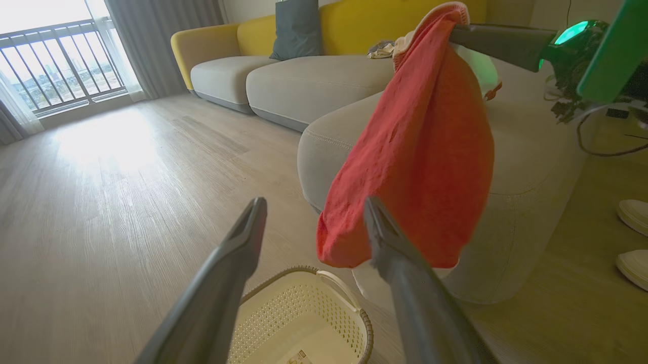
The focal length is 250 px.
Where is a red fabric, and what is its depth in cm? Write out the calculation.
Position in the image: (419, 162)
Edge pixels: (368, 123), (490, 183)
Size in the image = √((490 - 368)² + (183 - 123)²) = 136 px
Real size ≈ 12.6 cm
Distance from the camera = focal length × real size / size in the image = 250 × 12.6 / 136 = 23.2 cm
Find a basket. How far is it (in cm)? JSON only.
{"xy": [302, 324], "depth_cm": 54.3}
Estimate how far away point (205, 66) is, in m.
2.181
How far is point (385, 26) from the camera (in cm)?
134.7
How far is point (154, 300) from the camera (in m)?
0.659
